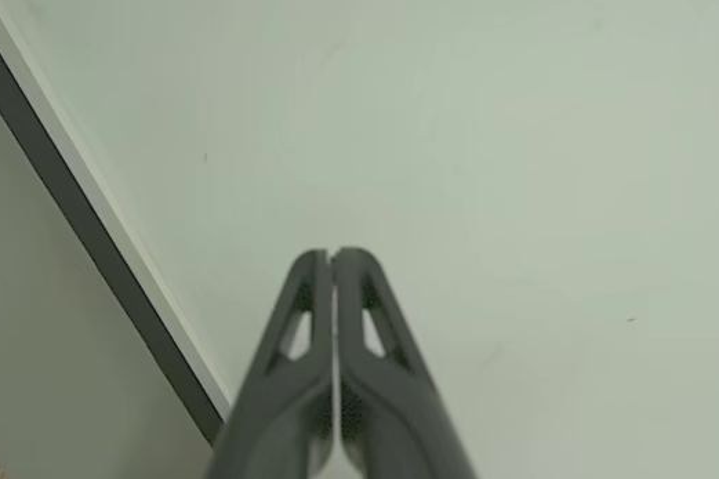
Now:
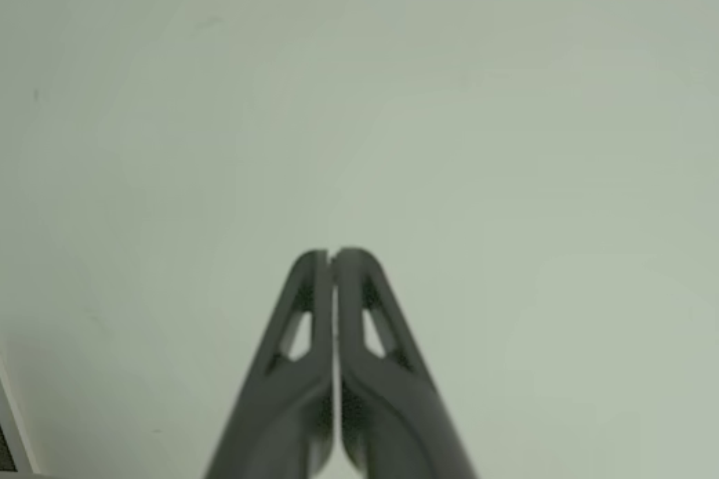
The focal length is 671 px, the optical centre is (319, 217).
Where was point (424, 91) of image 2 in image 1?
[565, 45]
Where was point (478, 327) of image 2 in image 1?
[693, 272]
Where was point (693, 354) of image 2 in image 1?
out of view
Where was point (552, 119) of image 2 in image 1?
[715, 31]
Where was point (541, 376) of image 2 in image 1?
out of view
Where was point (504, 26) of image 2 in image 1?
out of view
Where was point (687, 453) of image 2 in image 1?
out of view
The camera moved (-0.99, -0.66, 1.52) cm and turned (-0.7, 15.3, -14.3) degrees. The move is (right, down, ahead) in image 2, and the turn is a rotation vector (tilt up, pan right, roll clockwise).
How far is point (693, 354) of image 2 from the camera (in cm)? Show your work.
Match in image 1: out of view, so can't triangulate
Depth: about 80.9 cm
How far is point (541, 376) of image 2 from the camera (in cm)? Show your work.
Match in image 1: out of view, so can't triangulate
Depth: about 83.9 cm
